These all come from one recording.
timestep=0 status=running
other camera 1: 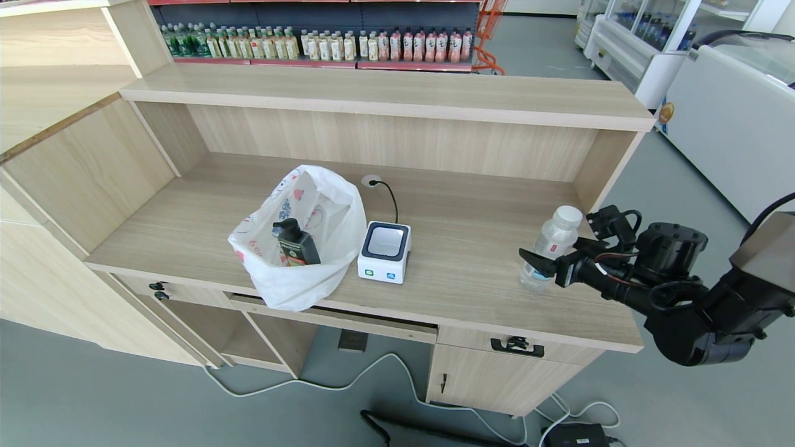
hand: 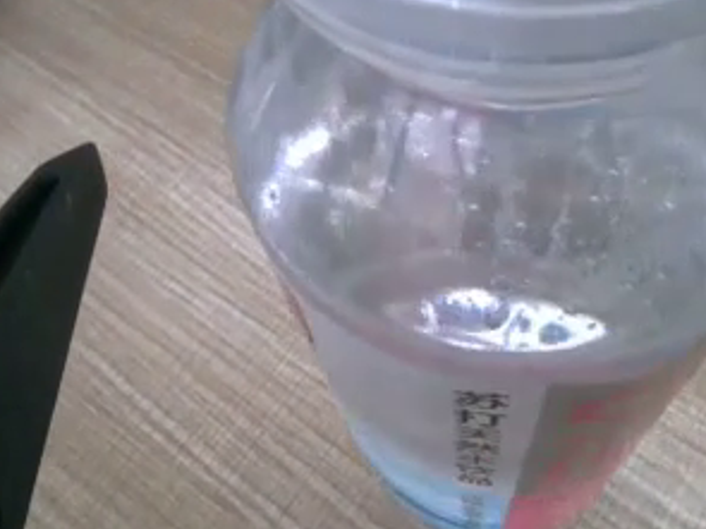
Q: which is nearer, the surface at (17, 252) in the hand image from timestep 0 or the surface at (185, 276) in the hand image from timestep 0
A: the surface at (17, 252) in the hand image from timestep 0
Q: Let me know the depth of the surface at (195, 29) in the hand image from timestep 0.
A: 32.2 cm
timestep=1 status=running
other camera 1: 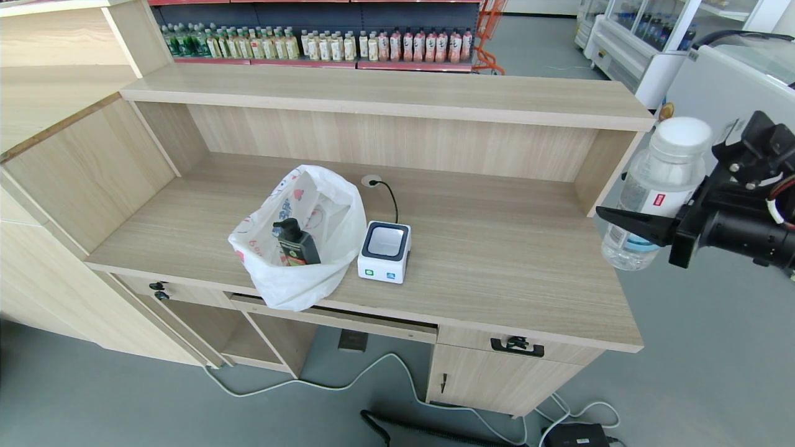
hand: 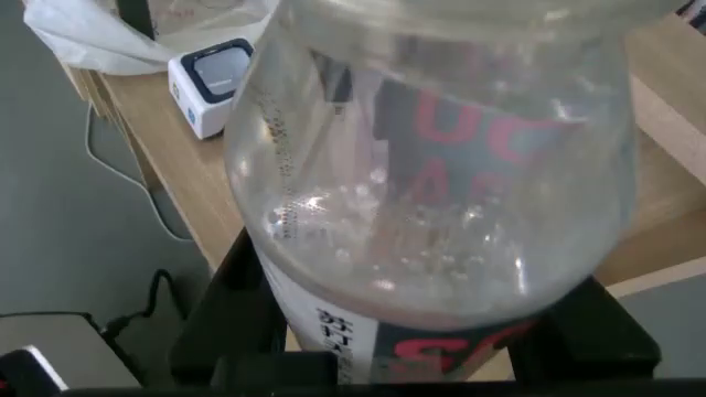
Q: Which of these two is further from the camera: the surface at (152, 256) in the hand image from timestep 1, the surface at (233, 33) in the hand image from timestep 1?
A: the surface at (152, 256) in the hand image from timestep 1
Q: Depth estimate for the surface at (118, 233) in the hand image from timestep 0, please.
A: 27.7 cm
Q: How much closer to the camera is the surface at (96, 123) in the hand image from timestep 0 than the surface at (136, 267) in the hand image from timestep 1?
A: 75.6 cm
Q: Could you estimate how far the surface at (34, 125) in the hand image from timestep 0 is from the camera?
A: 30.5 cm
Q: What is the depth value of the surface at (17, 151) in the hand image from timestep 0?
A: 30.0 cm
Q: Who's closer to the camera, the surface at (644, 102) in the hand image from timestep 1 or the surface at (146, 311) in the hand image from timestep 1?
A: the surface at (644, 102) in the hand image from timestep 1
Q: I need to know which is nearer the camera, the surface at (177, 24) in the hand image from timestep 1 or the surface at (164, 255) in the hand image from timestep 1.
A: the surface at (177, 24) in the hand image from timestep 1
